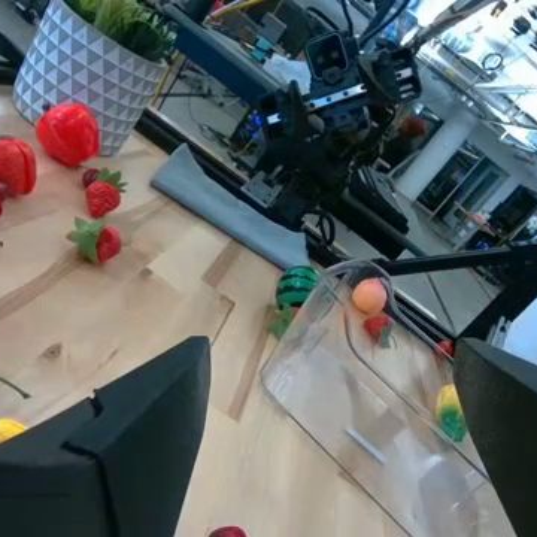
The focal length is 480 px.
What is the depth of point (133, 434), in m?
0.067
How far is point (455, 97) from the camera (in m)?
3.879
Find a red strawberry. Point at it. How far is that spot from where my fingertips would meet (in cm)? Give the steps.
Where the fingertips would meet: at (335, 357), depth ≈ 11.0 cm
Red strawberry: at (96, 237), depth ≈ 32.7 cm
Ahead = object depth − fingertip depth = 32.7 − 11.0 = 21.7 cm
Right of the fingertips ≈ -14.2 cm
Down from the fingertips ≈ -4.3 cm
Total distance = √(ahead² + right² + down²) = √(21.7² + (-14.2)² + (-4.3)²) = 26.3 cm
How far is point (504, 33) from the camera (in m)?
3.935
